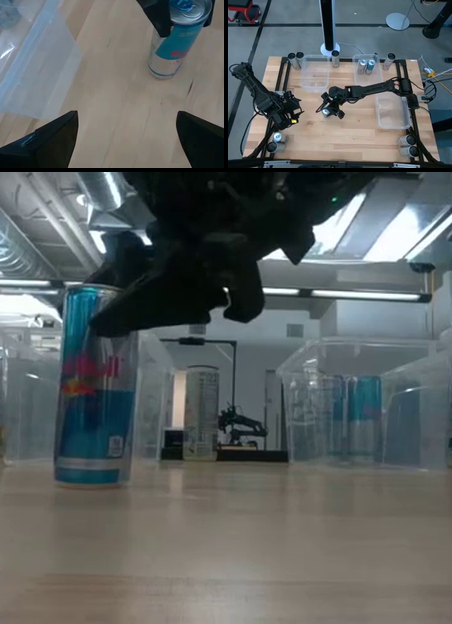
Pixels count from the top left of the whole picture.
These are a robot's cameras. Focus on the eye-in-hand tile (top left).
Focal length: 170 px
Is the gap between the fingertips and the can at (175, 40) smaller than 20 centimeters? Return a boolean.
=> true
